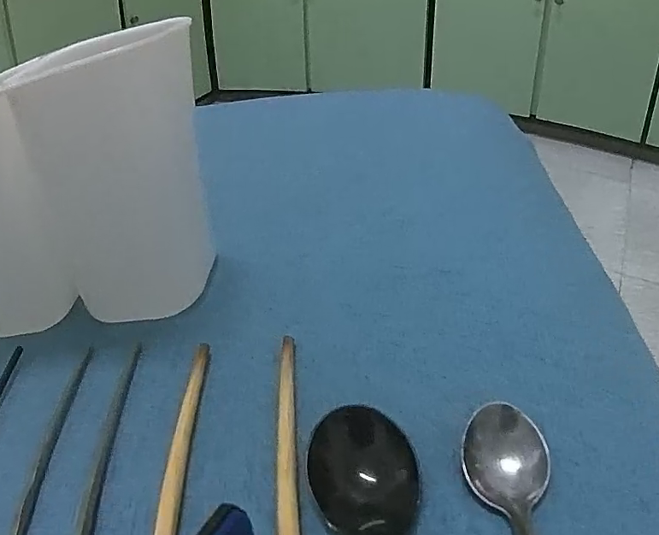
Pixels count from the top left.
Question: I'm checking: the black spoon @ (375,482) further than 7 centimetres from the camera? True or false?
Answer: true

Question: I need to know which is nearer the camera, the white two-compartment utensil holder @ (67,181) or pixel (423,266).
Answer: white two-compartment utensil holder @ (67,181)

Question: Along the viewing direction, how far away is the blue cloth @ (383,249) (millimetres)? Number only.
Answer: 258

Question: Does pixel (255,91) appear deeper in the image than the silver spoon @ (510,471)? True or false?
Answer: true

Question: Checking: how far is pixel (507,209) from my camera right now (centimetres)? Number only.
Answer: 28.0

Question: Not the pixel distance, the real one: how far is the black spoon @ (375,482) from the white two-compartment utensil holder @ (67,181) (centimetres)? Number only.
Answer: 16.5

